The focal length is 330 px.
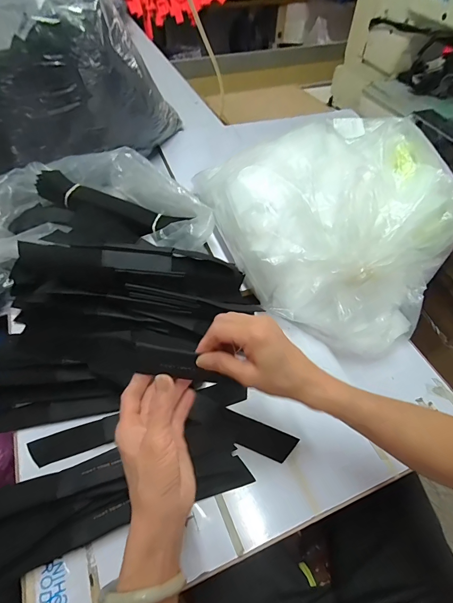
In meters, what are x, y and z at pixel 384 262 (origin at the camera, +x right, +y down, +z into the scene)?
(0.238, -0.057, 0.503)

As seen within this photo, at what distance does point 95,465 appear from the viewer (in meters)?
0.391

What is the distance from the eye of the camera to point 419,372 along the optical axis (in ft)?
1.648

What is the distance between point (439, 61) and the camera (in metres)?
0.900

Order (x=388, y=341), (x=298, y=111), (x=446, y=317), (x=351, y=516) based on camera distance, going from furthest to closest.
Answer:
1. (x=298, y=111)
2. (x=446, y=317)
3. (x=388, y=341)
4. (x=351, y=516)

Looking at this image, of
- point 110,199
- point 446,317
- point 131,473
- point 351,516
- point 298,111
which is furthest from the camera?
point 298,111

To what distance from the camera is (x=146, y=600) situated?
23.3 centimetres

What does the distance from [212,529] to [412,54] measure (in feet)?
4.003

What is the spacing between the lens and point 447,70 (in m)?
0.920

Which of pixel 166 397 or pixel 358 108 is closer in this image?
pixel 166 397

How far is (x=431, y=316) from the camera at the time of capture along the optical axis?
102.2 centimetres

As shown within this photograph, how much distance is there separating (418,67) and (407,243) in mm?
749

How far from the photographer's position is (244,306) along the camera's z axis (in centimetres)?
53.2

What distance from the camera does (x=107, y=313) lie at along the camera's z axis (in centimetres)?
48.8

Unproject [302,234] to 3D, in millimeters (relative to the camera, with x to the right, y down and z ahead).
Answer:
(119, -102, 526)

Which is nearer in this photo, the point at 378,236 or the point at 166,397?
the point at 166,397

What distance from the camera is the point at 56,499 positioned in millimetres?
360

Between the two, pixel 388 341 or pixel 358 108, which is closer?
pixel 388 341

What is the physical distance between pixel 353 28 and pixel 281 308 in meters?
1.059

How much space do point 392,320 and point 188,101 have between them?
95.4 centimetres

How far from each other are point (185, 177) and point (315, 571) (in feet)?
2.826

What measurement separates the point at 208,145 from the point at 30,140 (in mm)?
433

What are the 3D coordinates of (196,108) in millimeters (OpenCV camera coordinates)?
(-89, -581, 1071)
